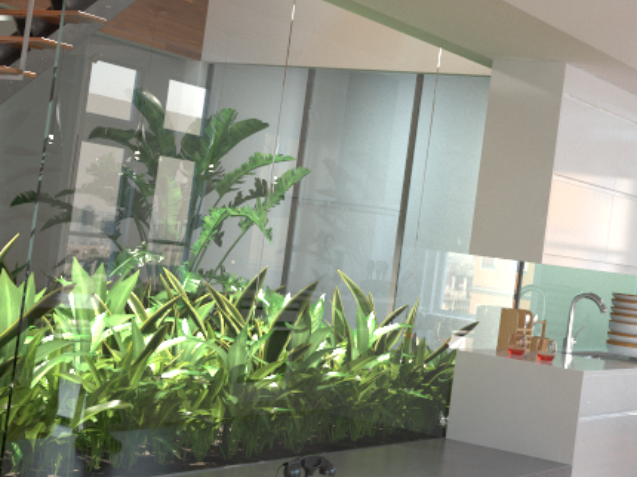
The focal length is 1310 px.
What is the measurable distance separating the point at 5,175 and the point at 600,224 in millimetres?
3212

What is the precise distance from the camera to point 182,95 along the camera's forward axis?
458 cm

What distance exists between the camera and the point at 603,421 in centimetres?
642

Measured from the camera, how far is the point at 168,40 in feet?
14.7

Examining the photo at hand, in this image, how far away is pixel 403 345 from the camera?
6076 millimetres

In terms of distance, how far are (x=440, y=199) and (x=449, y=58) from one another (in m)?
0.67

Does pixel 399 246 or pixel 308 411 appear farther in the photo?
pixel 399 246

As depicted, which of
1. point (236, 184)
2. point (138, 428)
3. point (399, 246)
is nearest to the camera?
point (138, 428)

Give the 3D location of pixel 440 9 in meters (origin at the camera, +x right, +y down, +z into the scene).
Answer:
(0.50, -0.94, 5.34)

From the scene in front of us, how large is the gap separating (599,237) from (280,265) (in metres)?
2.35

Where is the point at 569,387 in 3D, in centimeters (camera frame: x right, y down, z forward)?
(118, 70, 617)

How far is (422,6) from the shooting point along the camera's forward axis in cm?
533

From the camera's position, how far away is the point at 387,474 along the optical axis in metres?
5.29

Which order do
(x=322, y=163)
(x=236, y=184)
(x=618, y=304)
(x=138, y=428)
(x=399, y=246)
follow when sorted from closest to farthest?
(x=138, y=428) < (x=236, y=184) < (x=322, y=163) < (x=399, y=246) < (x=618, y=304)

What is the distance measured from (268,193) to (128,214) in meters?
0.79

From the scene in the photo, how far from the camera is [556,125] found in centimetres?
629

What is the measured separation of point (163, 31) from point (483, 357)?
2700 millimetres

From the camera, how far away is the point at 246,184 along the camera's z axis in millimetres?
4942

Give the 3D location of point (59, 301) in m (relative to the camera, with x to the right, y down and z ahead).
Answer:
(-0.82, 0.20, 4.20)

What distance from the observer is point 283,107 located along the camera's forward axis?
16.7 feet

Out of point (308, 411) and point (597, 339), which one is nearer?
point (308, 411)

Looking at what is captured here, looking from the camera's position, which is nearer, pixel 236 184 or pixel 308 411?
pixel 236 184

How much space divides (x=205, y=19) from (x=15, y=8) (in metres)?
2.68
